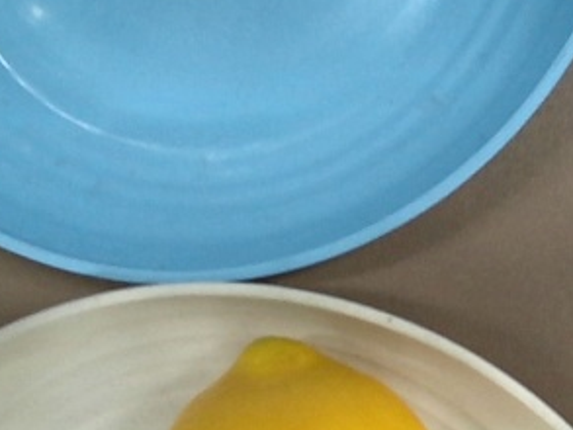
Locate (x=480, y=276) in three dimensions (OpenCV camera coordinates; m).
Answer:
(0.048, 0.015, 0.184)

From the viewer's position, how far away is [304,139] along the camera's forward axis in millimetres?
182

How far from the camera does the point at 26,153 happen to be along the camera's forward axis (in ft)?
0.606

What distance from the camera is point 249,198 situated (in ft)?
0.584

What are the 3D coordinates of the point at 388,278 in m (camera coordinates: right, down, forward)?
(0.025, 0.016, 0.187)

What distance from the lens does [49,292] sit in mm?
200

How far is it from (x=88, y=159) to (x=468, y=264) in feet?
0.311

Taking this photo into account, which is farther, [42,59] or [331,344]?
[42,59]

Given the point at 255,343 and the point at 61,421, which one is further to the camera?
the point at 61,421

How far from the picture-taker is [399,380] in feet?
0.558

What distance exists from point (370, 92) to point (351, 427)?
0.260 ft

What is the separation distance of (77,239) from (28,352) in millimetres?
29

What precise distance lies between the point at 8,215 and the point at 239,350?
0.194ft

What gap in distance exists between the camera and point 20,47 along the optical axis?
0.192 meters

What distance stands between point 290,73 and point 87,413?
97 millimetres

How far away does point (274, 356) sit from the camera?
0.518 ft

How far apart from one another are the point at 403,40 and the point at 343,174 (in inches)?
1.38

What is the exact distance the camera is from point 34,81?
0.627 ft

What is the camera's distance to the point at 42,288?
0.656 ft

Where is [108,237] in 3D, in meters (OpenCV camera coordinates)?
(-0.039, 0.005, 0.173)
